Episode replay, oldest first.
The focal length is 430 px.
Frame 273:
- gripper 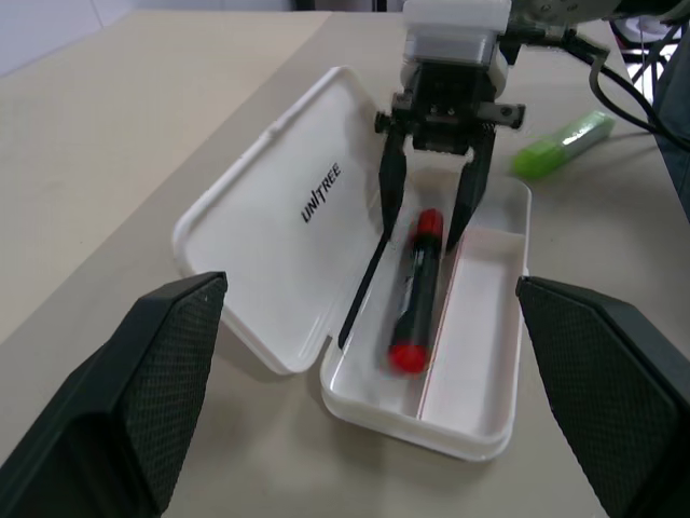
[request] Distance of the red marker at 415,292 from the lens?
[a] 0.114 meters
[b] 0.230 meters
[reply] b
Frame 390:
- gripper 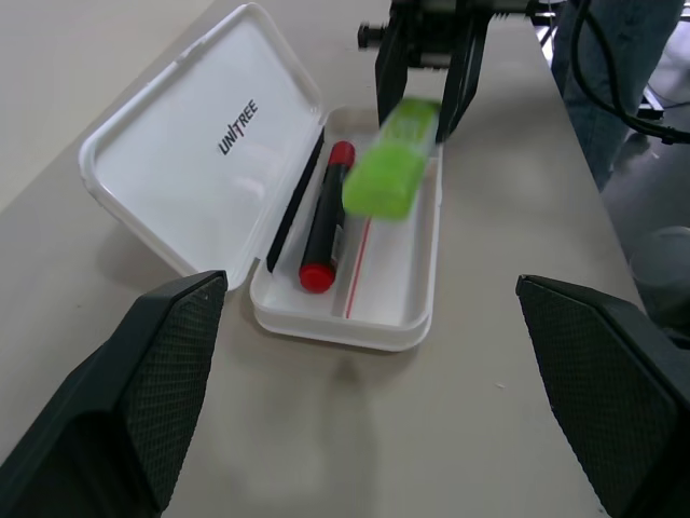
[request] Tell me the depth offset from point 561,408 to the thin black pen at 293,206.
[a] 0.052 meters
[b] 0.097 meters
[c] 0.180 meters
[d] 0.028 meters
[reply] c
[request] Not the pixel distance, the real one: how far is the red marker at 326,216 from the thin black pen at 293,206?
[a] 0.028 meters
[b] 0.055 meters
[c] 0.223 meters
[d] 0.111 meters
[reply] a
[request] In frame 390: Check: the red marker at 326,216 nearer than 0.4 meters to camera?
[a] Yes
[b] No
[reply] a
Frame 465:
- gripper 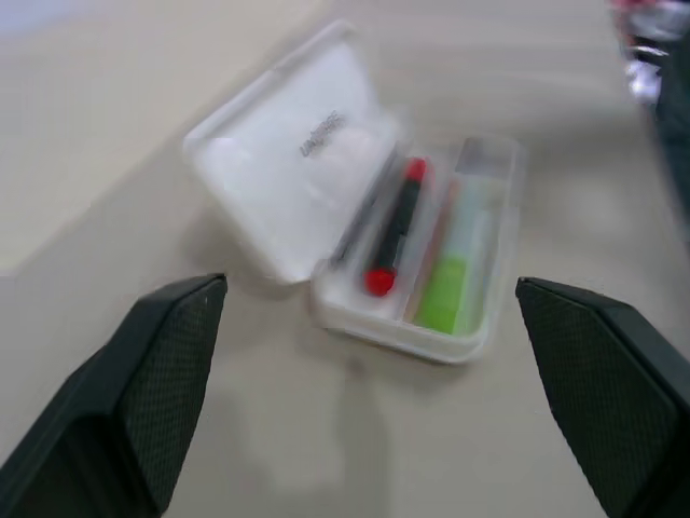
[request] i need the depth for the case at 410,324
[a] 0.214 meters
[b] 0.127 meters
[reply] a
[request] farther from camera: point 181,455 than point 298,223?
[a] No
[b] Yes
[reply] a
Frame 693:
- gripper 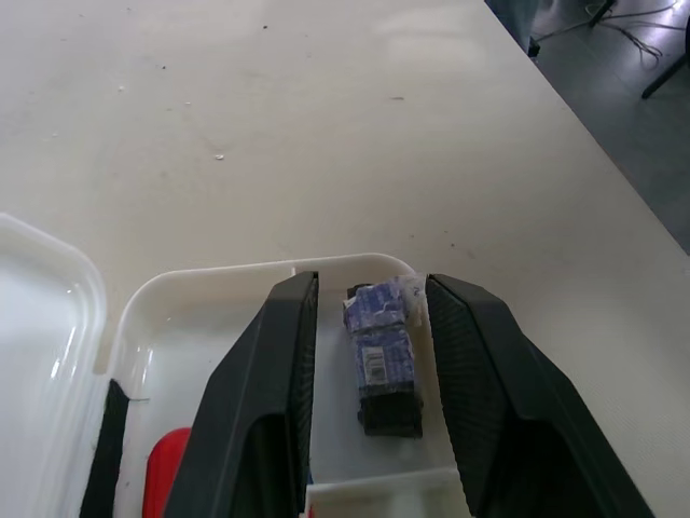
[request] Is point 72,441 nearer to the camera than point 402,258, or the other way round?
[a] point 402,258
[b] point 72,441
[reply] b
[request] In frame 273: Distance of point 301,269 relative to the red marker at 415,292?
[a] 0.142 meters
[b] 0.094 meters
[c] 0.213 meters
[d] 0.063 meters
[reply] d
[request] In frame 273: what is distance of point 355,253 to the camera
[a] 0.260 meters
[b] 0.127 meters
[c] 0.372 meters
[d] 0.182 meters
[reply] a
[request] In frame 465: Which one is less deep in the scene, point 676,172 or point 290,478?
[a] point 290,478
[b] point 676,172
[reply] a
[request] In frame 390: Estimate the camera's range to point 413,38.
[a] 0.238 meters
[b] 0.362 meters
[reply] a
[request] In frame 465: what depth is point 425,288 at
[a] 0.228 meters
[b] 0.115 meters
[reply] a
